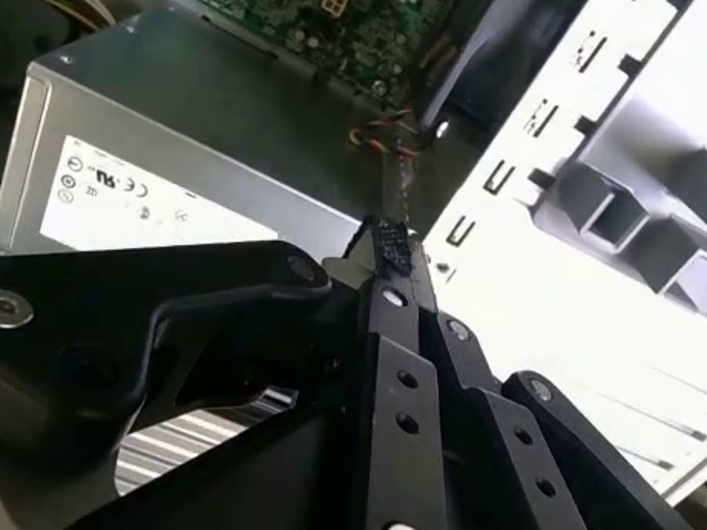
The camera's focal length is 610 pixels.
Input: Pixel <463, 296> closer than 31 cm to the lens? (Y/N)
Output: N.
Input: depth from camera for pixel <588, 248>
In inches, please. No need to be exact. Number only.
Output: 15
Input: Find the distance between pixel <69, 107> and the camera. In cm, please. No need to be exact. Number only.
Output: 20
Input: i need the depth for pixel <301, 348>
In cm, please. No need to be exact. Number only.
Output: 11
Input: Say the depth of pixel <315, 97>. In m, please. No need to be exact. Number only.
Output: 0.32
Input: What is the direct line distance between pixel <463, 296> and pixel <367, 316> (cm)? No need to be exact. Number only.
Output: 32
